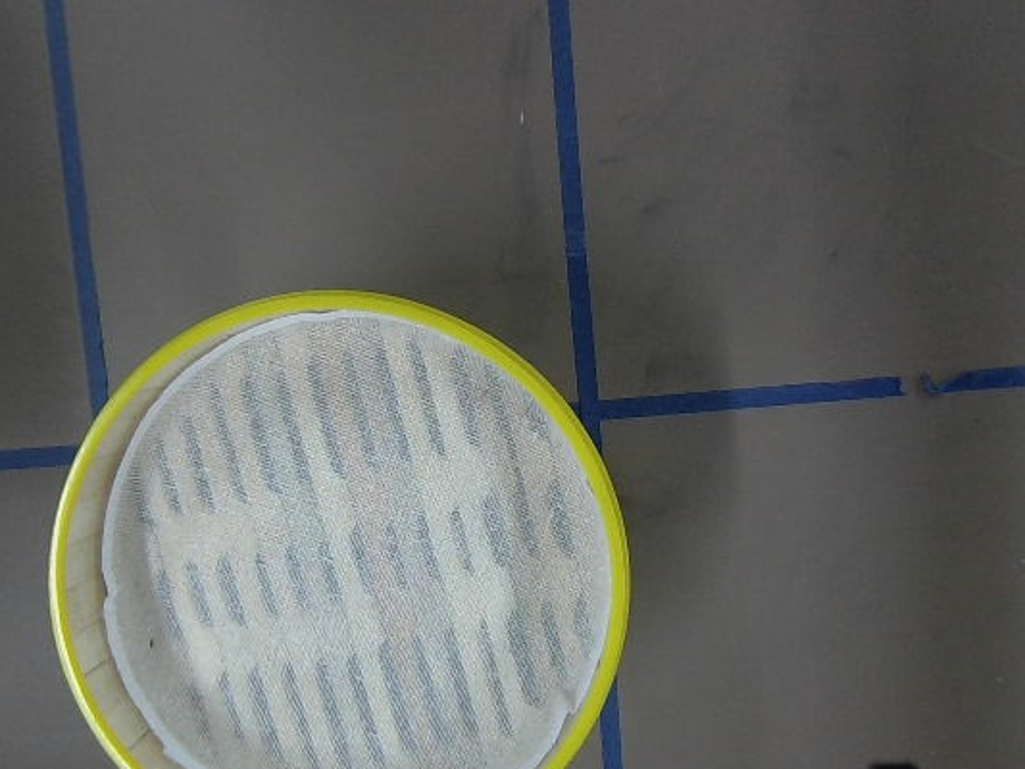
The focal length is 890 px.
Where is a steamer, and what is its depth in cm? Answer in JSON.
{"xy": [341, 575], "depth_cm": 38.6}
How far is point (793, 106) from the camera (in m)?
0.427
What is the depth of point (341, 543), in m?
0.384
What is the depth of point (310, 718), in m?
0.390
